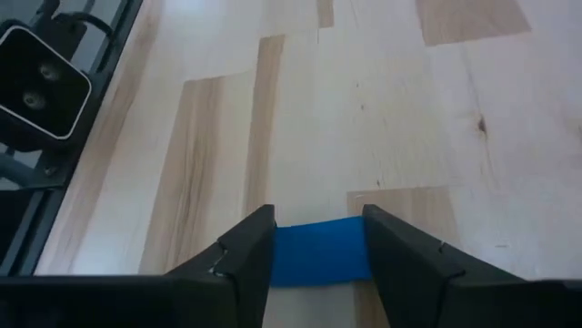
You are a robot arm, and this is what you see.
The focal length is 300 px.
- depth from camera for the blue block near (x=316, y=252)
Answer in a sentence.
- It's about 89 mm away.
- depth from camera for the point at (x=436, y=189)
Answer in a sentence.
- It's about 92 mm away.
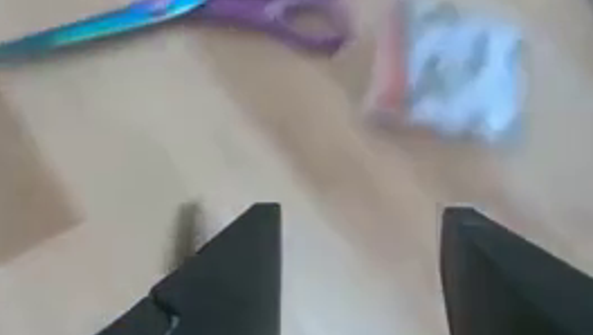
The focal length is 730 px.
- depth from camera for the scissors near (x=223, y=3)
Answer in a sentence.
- It's about 365 mm away.
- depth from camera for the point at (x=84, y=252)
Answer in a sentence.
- It's about 290 mm away.
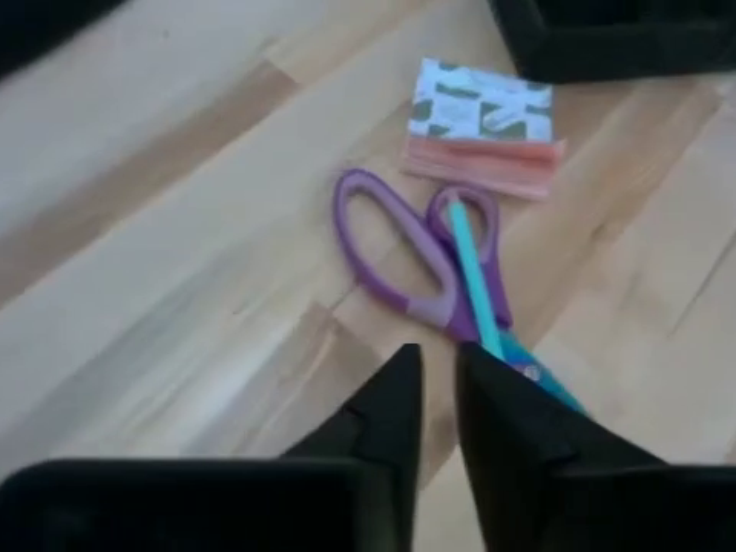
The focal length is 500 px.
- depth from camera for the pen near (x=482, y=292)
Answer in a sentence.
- It's about 211 mm away.
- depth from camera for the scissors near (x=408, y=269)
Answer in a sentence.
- It's about 225 mm away.
